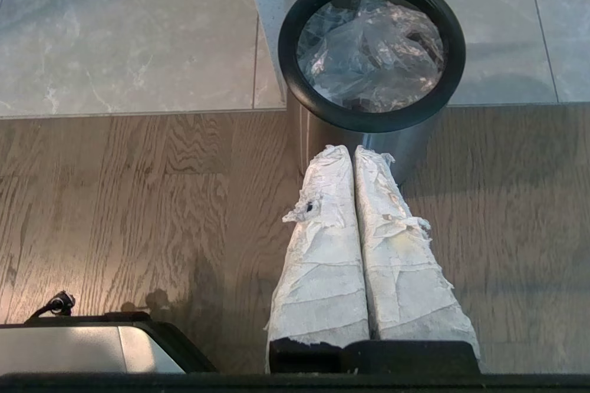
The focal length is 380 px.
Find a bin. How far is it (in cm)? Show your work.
Pixel: (393, 132)
Opposite edges: (280, 65), (458, 84)
Size in the image = √((458 − 280)² + (84 − 65)²) = 179 px
Actual size ≈ 19.8 cm
Distance = focal length × actual size ÷ size in the image = 380 × 19.8 ÷ 179 = 42.0 cm
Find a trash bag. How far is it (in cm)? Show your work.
Pixel: (369, 44)
Opposite edges: (303, 31), (438, 79)
Size in the image = √((438 − 303)² + (79 − 31)²) = 143 px
Actual size ≈ 16.9 cm
Distance = focal length × actual size ÷ size in the image = 380 × 16.9 ÷ 143 = 44.9 cm
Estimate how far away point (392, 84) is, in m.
0.443
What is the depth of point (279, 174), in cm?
73.7
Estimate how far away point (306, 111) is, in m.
0.427
